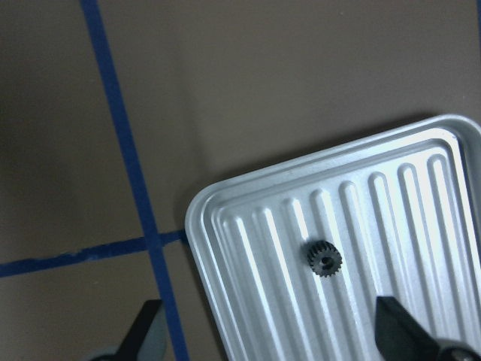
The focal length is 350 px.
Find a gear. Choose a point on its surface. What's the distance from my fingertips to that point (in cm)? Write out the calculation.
Where the fingertips would meet: at (268, 308), depth ≈ 16.0 cm
Gear: at (325, 259), depth ≈ 23.0 cm
Ahead = object depth - fingertip depth = 23.0 - 16.0 = 7.0 cm
Right of the fingertips ≈ 4.2 cm
Down from the fingertips ≈ -0.7 cm
Distance = √(ahead² + right² + down²) = √(7.0² + 4.2² + (-0.7)²) = 8.2 cm
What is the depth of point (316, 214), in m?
0.232
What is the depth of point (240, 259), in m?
0.238
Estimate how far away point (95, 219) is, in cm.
23.3
